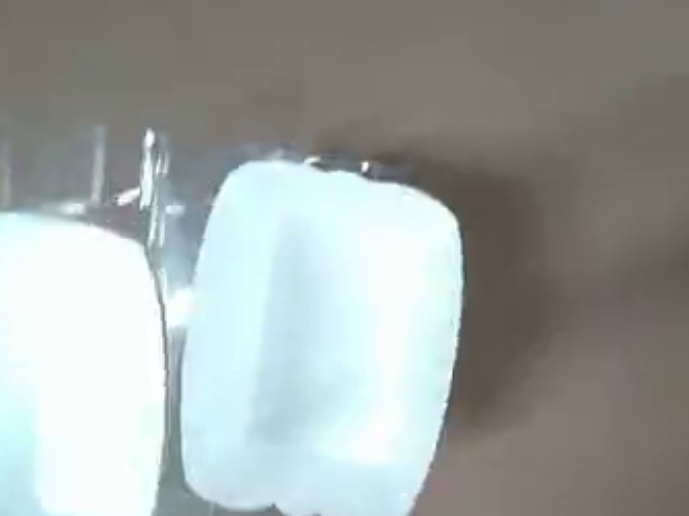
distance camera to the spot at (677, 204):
15.9 in
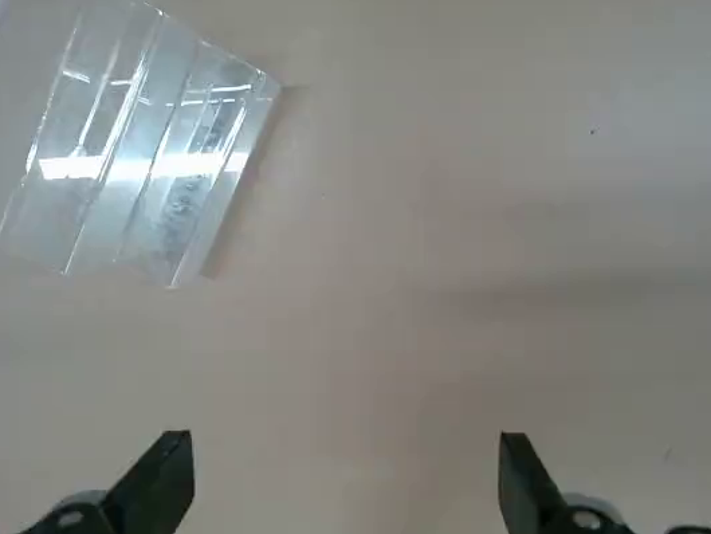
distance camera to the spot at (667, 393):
23.1 in
